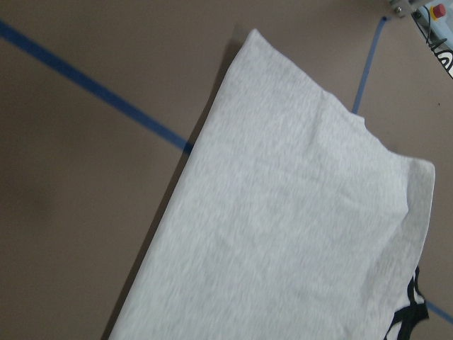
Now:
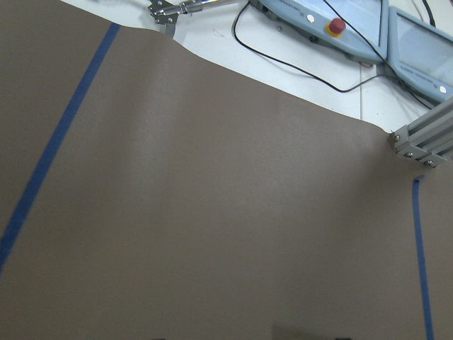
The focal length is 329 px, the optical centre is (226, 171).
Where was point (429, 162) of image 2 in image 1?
[399, 9]
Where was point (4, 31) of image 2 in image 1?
out of view
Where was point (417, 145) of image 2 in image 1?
out of view
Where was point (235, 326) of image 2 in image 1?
[220, 14]
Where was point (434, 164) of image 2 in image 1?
[402, 13]
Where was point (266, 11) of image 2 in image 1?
out of view
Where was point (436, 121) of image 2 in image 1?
out of view
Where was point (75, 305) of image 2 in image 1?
out of view
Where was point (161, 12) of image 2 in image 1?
out of view
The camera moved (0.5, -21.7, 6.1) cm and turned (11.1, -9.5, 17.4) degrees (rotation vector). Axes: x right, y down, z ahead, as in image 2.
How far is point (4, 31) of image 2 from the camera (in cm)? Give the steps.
Match in image 1: out of view, so can't triangulate
Depth by eye ≈ 31.4 cm
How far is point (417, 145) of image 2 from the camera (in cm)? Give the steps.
Match in image 1: out of view, so can't triangulate
Depth by eye ≈ 41.0 cm
